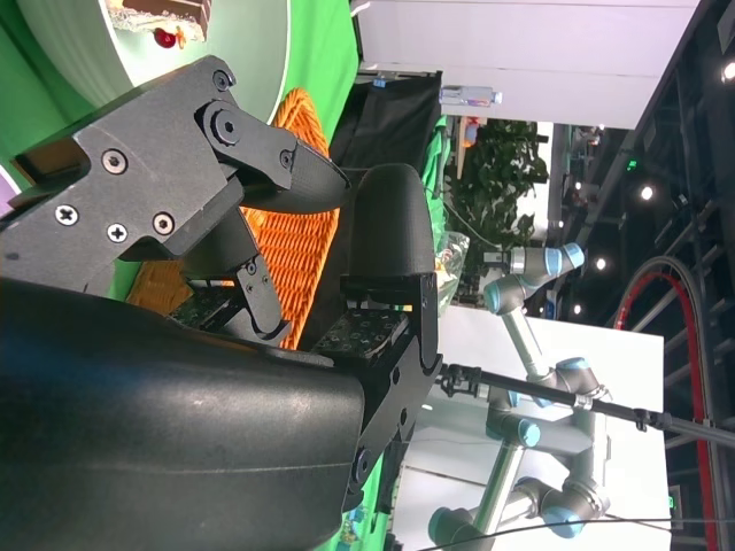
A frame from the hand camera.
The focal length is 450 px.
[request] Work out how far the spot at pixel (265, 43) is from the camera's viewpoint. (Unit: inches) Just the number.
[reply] 14.0
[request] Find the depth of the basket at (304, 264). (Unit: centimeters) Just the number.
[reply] 52.2
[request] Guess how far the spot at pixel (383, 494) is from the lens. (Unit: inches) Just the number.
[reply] 48.8
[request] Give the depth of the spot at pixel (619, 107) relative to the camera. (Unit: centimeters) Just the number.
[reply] 273.2
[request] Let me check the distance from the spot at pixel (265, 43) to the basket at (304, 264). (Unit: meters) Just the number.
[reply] 0.241
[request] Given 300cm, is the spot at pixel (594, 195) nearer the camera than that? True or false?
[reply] false
